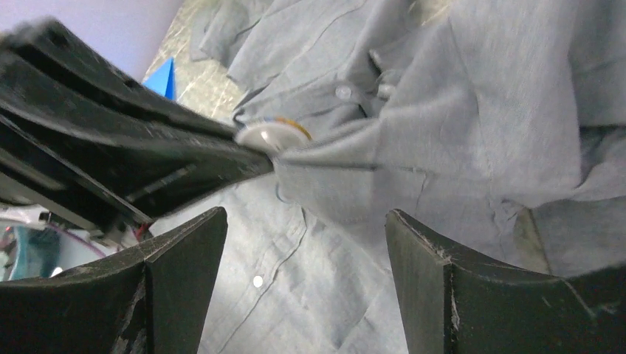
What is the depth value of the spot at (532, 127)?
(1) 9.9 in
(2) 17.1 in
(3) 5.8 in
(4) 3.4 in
3
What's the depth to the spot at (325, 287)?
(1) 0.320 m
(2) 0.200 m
1
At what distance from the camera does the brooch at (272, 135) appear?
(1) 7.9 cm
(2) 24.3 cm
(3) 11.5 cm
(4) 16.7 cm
4
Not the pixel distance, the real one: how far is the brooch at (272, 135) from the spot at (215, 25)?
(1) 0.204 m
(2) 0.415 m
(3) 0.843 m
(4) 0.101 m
2
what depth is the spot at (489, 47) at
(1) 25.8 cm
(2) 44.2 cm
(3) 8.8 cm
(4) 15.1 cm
4
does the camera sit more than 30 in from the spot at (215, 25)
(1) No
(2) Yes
1
